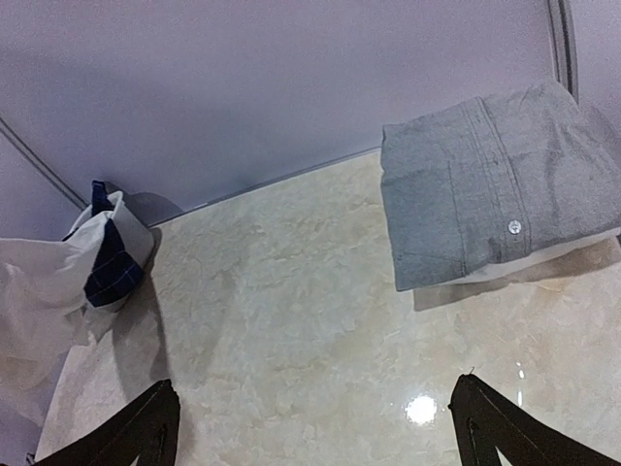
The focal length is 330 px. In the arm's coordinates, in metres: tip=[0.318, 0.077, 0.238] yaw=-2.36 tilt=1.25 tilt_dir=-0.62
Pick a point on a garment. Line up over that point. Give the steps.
Garment: at (495, 179)
Going straight down, the gripper lands at: (437, 447)
Offset right in the image ≈ 0.127 m
Offset up in the image ≈ 0.208 m
Image right, in the arm's axes = (cos(yaw), sin(yaw)) = (cos(-2.36), sin(-2.36)) = (-0.710, -0.704)
Image up, in the arm's axes = (-sin(yaw), cos(yaw)) = (0.704, -0.710)
Move = offset right * image right + offset up * image up = 0.127 * (-0.710, -0.704) + 0.208 * (0.704, -0.710) = (0.056, -0.237) m
New position = tip + move = (0.318, 0.077) + (0.056, -0.237) = (0.374, -0.160) m
Length of the move = sqrt(0.056^2 + (-0.237)^2) = 0.244 m
Already lined up (within 0.02 m)? 0.244 >= 0.02, so no
